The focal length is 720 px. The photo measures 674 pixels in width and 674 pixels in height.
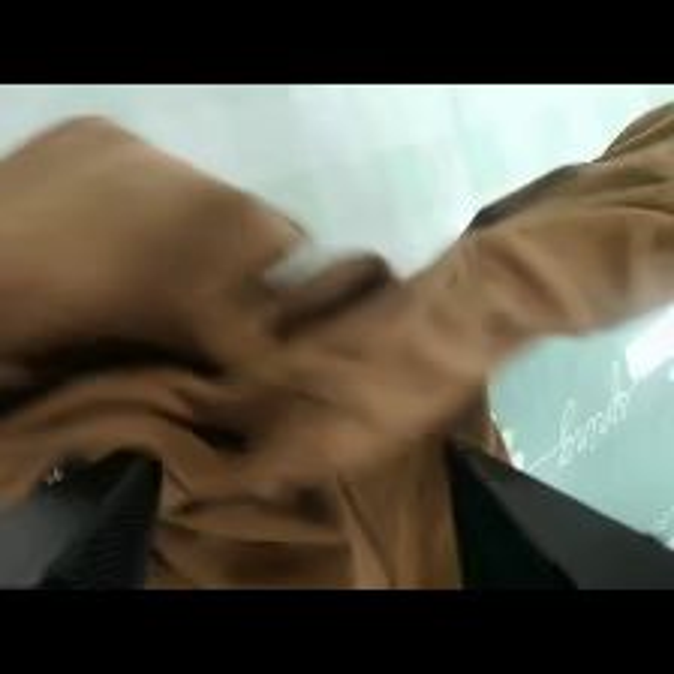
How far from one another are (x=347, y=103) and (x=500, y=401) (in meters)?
0.20

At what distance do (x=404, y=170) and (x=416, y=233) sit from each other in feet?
0.11

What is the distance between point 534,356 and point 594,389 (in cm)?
7.2

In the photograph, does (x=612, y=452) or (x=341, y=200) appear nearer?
(x=341, y=200)

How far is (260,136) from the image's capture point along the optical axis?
33.7cm

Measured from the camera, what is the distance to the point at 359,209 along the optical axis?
37.2cm

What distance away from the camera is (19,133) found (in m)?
0.27

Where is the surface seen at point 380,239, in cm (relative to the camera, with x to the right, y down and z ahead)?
(3.5, -5.8, 38.0)

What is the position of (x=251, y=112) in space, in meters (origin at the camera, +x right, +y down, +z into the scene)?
(-0.029, -0.109, 0.335)

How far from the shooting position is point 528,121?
0.47m

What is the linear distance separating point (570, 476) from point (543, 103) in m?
0.25

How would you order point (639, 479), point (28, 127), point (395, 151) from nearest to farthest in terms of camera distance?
point (28, 127) < point (395, 151) < point (639, 479)

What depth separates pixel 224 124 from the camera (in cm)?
32.5

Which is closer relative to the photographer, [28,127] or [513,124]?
[28,127]

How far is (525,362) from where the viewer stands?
1.487 ft

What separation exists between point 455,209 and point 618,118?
0.662 ft

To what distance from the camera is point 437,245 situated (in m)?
0.41

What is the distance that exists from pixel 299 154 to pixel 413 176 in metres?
0.08

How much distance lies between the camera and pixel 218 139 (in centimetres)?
32.3

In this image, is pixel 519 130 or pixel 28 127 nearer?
pixel 28 127

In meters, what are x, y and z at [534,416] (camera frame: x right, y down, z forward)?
(0.139, 0.043, 0.457)

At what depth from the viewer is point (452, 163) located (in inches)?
16.47

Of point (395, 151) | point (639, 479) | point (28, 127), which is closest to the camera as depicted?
point (28, 127)
